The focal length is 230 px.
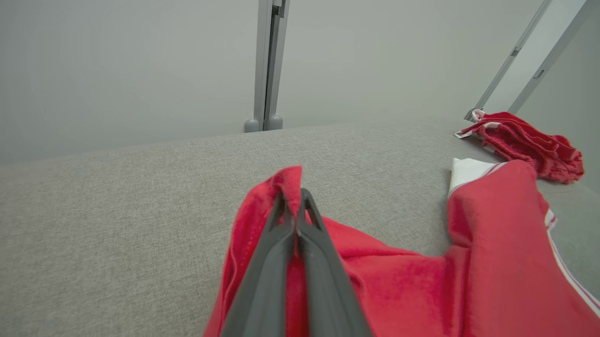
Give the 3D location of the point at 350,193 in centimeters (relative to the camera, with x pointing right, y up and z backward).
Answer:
(5.0, -2.8, -22.8)

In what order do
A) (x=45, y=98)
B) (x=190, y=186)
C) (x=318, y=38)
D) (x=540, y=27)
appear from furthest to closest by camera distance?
1. (x=540, y=27)
2. (x=318, y=38)
3. (x=45, y=98)
4. (x=190, y=186)

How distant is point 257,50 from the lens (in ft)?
1.60

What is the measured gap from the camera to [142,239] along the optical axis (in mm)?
159

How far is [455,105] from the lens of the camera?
996 millimetres

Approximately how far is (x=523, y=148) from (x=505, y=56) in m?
0.91

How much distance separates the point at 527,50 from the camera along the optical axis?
35.19 inches

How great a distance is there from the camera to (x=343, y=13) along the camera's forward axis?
0.52 meters

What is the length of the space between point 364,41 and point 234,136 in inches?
19.12

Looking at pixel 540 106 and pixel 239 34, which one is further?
pixel 540 106

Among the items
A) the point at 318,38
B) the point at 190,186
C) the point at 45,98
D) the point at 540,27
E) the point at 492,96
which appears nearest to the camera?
the point at 190,186

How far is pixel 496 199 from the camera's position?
0.617ft

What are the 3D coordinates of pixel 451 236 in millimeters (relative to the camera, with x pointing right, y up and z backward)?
(128, -60, -193)

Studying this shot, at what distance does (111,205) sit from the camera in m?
0.18

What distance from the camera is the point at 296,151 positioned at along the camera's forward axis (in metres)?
0.28

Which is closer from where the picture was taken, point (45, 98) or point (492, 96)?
point (45, 98)

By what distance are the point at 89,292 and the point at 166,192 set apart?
87 millimetres

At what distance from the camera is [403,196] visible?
0.24 meters

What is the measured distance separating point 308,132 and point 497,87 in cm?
114.9

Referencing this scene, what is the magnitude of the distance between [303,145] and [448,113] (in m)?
1.00

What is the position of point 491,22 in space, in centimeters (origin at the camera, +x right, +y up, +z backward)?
(66.4, 49.5, -75.6)

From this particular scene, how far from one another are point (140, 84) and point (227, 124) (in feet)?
0.63

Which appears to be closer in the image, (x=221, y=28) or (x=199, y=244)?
(x=199, y=244)
